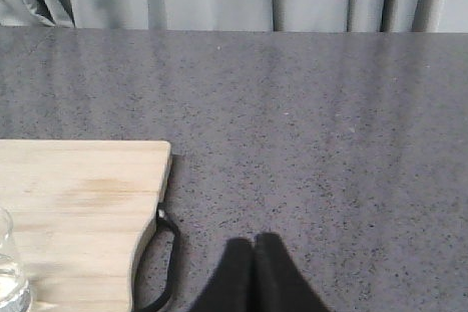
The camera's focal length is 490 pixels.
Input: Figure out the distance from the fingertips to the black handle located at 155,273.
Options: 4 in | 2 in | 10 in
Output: 10 in
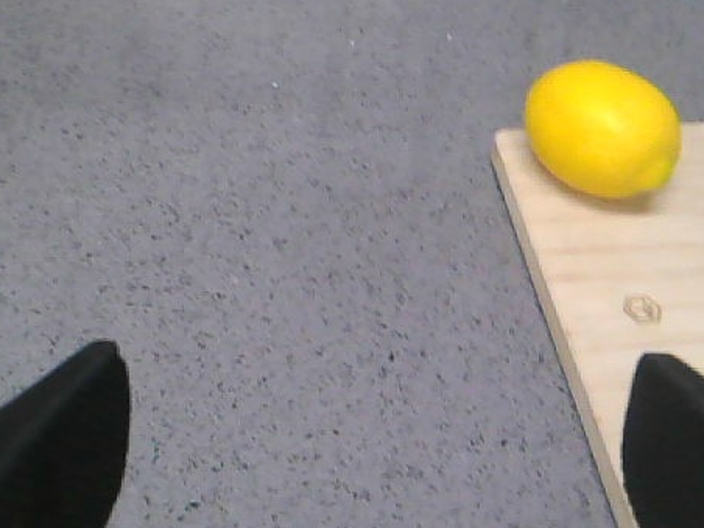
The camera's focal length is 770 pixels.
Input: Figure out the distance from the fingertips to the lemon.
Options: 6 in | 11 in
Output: 11 in
